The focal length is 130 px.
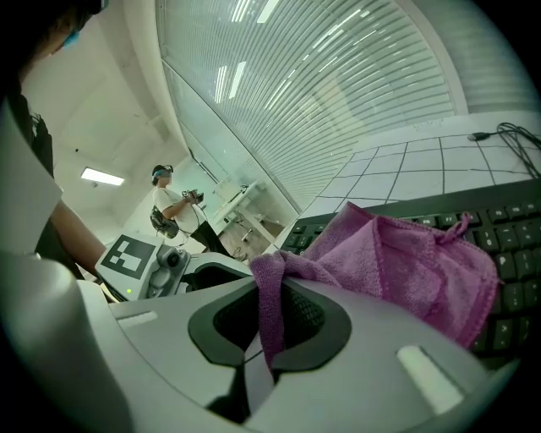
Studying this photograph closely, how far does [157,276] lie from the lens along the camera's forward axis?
108mm

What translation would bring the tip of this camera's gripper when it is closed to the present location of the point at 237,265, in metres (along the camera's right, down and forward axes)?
(-0.041, 0.021, 0.067)

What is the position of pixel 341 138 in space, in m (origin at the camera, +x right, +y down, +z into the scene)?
(0.278, -0.299, 0.421)

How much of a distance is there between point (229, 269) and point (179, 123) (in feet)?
8.527

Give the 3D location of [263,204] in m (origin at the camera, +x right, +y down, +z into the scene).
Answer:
(-0.097, -0.142, 1.794)

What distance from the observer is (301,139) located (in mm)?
562

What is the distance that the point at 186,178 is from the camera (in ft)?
10.309

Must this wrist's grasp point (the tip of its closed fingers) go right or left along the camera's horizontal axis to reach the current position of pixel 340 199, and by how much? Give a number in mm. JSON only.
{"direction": "right", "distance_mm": 133}

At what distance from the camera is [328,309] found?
0.055 meters

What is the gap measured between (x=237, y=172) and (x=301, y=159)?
3.623ft

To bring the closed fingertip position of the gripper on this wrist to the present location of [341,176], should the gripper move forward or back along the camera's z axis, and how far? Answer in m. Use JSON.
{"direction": "forward", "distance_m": 0.163}

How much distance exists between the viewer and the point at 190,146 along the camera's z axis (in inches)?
92.58

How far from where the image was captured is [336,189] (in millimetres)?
241

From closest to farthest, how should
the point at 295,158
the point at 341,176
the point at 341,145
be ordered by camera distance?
the point at 341,176 < the point at 341,145 < the point at 295,158

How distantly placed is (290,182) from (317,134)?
1.534ft

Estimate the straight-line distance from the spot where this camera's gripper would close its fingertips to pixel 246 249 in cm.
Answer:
209.9

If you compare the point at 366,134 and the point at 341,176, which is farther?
the point at 366,134

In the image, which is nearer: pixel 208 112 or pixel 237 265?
pixel 237 265

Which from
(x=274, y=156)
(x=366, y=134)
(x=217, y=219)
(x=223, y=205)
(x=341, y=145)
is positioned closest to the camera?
(x=366, y=134)

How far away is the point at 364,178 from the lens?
0.200 metres

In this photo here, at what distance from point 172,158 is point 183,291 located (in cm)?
418.9

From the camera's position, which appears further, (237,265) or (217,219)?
(217,219)

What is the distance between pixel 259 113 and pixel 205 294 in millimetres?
804

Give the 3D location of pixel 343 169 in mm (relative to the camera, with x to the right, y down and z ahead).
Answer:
(184, -112, 286)

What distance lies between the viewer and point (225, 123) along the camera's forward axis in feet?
2.786

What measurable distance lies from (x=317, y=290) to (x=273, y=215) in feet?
5.792

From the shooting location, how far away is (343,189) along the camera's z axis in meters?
0.227
